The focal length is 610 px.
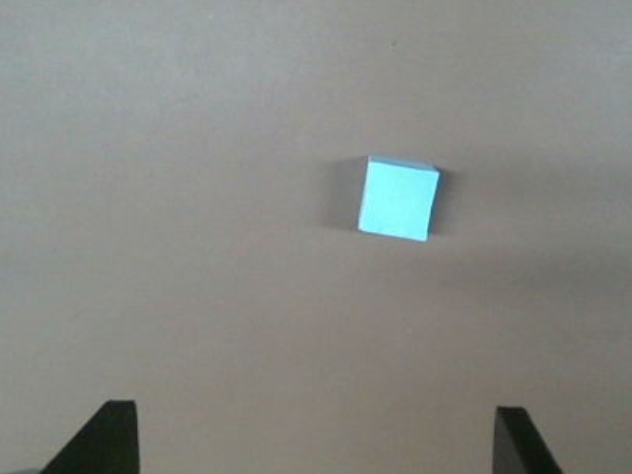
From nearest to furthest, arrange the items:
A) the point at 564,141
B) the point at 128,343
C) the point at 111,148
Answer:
the point at 564,141
the point at 111,148
the point at 128,343

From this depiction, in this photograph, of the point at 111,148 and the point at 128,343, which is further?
the point at 128,343

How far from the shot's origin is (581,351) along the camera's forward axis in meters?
0.579

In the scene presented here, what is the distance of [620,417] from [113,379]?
51.1 cm

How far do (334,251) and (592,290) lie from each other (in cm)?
25.0

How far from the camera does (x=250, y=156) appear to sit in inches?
22.31

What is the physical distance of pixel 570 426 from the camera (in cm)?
59.7

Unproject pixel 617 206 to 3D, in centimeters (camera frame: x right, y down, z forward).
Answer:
(28.1, -2.8, 54.5)

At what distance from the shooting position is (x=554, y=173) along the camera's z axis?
0.544m

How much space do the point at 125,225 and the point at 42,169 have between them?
0.094 m

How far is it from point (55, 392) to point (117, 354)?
80 millimetres

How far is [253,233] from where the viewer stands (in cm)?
58.2

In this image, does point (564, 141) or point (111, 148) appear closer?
point (564, 141)

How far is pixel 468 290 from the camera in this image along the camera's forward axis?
1.890 feet

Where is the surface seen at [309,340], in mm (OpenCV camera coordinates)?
(-5, 101, 601)

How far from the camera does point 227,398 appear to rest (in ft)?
2.043

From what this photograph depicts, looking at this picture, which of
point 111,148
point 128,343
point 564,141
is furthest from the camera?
point 128,343

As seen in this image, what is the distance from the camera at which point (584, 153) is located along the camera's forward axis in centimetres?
53.8

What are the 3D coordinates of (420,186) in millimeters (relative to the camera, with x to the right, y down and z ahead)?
(88, -43, 500)

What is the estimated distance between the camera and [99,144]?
0.577 metres

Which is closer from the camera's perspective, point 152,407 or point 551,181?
point 551,181

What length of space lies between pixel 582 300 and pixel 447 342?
0.136 meters

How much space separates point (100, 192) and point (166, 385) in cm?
20.4
